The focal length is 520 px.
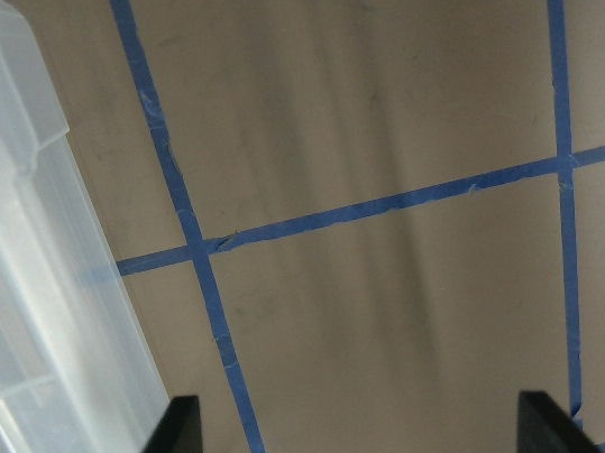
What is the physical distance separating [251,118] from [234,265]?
0.09m

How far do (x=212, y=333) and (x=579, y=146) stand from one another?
263mm

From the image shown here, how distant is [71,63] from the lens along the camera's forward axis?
0.921ft

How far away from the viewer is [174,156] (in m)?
0.30

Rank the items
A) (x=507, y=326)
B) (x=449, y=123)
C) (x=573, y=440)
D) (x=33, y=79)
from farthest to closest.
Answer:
(x=507, y=326)
(x=449, y=123)
(x=33, y=79)
(x=573, y=440)

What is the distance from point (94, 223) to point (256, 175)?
0.322ft

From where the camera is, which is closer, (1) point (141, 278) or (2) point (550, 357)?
(1) point (141, 278)

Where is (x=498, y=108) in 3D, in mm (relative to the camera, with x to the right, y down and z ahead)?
(119, -72, 312)

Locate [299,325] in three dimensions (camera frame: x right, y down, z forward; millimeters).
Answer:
(-2, 65, 345)

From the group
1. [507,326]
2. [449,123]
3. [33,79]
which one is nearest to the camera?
[33,79]

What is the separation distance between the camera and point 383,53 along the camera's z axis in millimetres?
295

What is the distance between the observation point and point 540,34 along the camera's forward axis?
0.30 m

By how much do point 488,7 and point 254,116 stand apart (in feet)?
0.48

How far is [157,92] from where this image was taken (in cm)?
29.0

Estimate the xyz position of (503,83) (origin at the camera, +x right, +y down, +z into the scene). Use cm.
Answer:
(12.0, -8.6, 30.7)

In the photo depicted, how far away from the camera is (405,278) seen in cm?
34.2

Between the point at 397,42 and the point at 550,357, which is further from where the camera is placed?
the point at 550,357

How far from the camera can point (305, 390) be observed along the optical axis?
1.188 ft

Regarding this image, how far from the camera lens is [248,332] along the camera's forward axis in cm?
34.3

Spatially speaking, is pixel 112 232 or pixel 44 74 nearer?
pixel 44 74

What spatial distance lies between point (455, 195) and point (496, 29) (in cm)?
10.0

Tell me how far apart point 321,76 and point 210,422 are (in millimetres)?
241

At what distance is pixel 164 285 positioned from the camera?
1.072 feet
